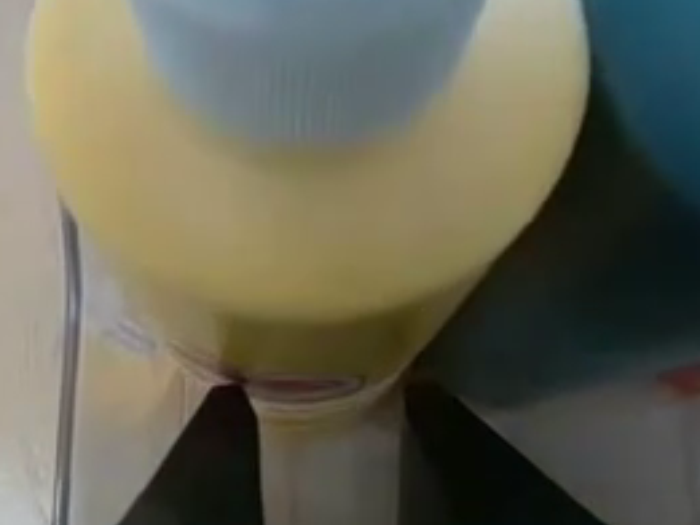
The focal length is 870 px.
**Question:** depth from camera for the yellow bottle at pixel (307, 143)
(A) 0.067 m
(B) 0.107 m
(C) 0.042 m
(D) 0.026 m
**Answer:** A

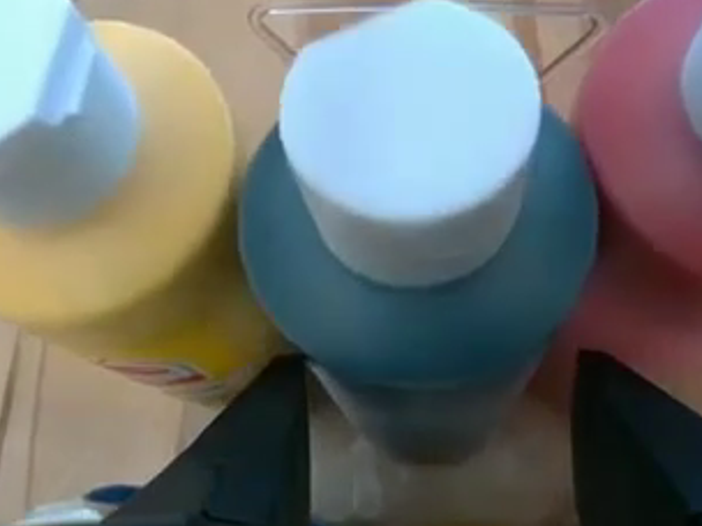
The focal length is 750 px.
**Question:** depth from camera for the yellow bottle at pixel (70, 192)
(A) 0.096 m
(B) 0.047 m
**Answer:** A

